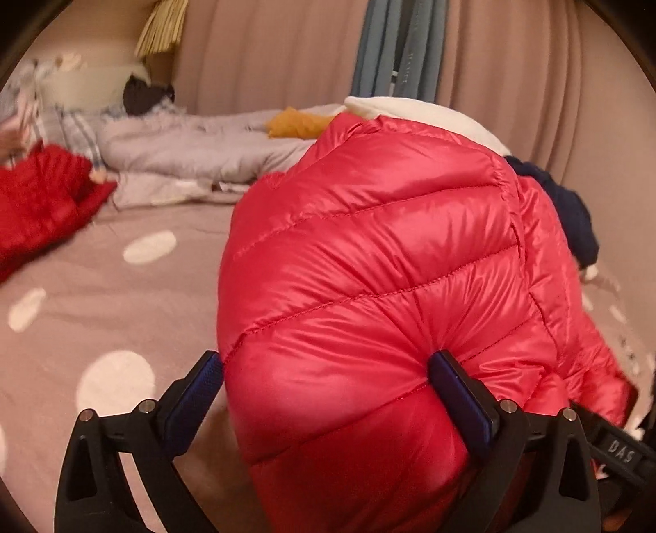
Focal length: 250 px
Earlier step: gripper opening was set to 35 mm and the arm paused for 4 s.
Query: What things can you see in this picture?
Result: Red puffy garments, spotted bedding, rumpled fabrics, curtains, black gripper
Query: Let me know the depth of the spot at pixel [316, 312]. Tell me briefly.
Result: Roughly 3.7 inches from the viewpoint.
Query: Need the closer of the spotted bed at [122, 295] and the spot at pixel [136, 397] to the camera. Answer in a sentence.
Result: The spot at pixel [136, 397] is closer.
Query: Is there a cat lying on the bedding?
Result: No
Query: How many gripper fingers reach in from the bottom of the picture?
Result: Two
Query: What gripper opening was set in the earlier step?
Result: 35 mm
